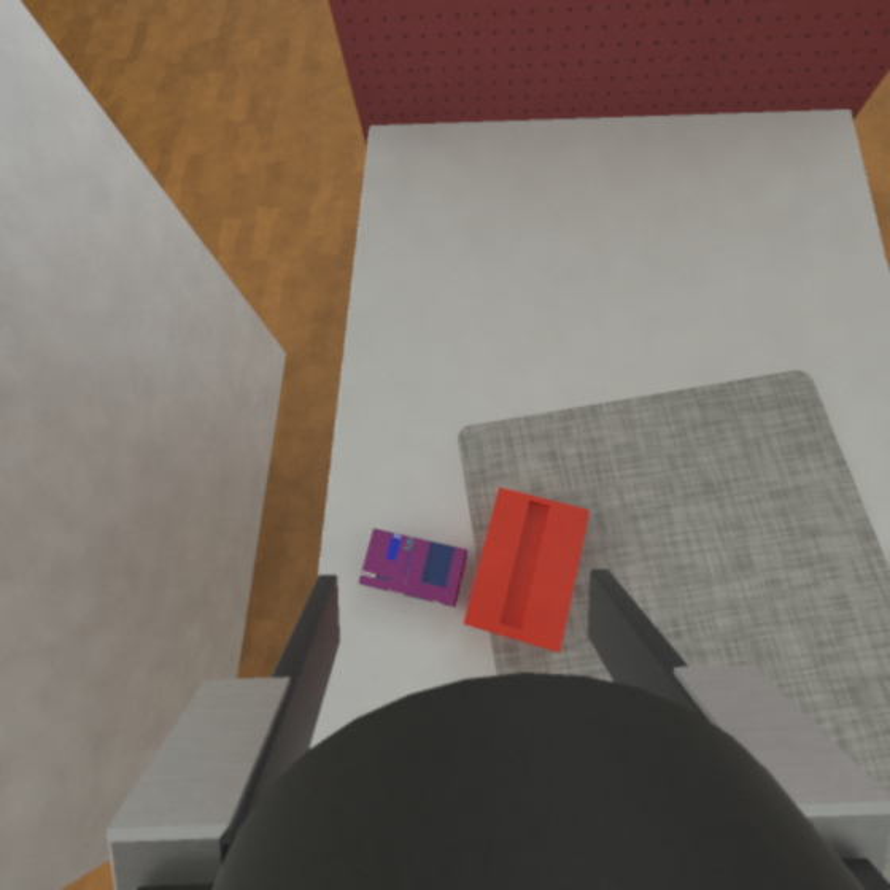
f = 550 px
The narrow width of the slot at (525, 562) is 0.017 meters.
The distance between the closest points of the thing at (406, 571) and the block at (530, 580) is 0.012 meters.
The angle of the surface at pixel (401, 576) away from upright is 90°.
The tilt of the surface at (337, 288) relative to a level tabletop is 0°.
